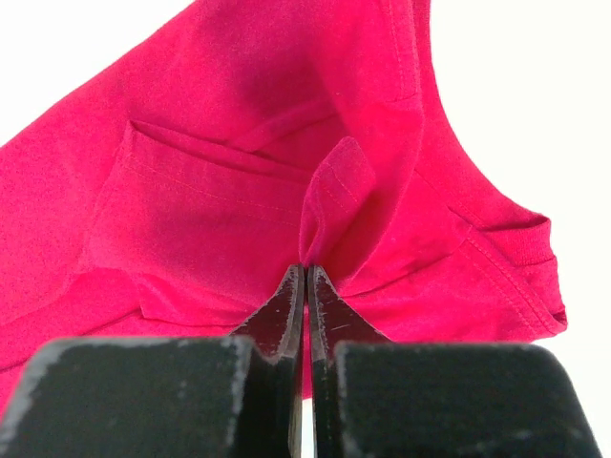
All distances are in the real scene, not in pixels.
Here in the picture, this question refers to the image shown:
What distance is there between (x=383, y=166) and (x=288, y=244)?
0.073 meters

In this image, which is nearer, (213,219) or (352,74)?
(352,74)

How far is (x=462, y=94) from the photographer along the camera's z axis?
0.183 m

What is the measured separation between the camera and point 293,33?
19.3cm

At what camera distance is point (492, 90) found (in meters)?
0.180

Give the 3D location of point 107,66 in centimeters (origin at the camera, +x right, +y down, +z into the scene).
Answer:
(-12.3, -9.9, 22.9)

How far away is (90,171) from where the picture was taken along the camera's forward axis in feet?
0.791

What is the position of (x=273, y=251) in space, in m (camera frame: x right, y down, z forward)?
(-0.021, 0.014, 0.229)

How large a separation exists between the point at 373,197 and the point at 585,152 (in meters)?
0.103

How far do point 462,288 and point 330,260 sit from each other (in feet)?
0.235

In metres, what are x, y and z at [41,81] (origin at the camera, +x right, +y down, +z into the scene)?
(-0.175, -0.096, 0.247)

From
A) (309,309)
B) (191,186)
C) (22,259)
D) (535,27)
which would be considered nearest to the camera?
(309,309)

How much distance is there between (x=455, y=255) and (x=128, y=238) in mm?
198

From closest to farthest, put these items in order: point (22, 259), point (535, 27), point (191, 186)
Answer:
point (535, 27) < point (191, 186) < point (22, 259)

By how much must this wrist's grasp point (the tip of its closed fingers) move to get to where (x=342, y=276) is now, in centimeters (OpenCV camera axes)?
(1.9, 0.7, 3.7)

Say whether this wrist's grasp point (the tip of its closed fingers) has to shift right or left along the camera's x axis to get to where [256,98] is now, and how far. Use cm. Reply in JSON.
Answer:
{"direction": "left", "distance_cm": 2.7}

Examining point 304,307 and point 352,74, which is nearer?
point 304,307

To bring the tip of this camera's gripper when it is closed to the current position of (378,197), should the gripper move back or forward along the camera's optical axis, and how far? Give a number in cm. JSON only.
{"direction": "forward", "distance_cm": 4.4}

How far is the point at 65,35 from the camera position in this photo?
233 mm

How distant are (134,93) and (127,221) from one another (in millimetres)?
79

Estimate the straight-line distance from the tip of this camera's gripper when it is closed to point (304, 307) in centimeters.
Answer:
4.7

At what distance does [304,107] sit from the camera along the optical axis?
20.7cm

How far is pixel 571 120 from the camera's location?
0.176 meters

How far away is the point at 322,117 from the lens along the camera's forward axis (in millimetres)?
206

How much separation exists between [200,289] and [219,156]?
0.086m

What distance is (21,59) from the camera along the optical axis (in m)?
0.244

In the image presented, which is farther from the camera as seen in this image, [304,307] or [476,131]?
[476,131]
